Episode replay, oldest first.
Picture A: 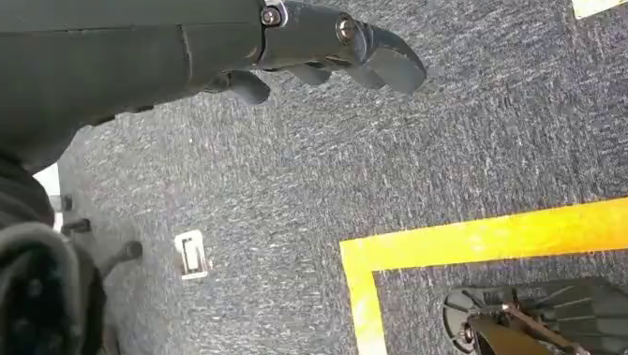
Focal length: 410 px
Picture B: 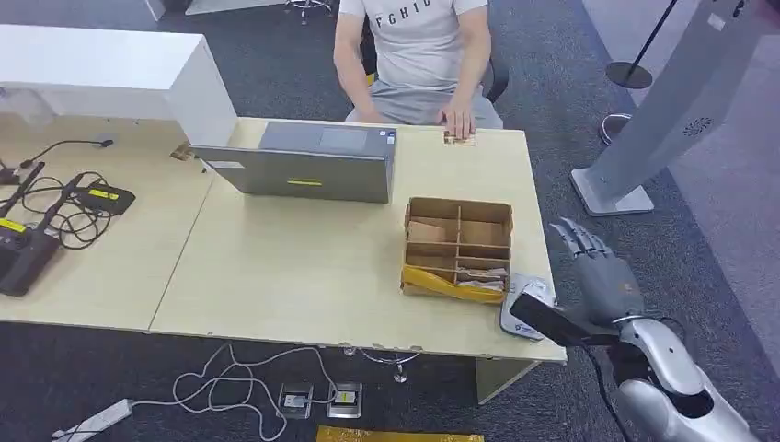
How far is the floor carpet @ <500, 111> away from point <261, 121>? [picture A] roughly 474 millimeters
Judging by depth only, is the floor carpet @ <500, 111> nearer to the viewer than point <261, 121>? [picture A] yes
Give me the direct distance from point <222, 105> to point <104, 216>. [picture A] Looks like 630 millimeters.
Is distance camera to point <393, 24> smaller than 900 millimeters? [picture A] yes
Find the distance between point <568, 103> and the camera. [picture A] Roughly 517 millimeters from the viewpoint.
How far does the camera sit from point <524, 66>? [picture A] Maybe 550 millimeters.
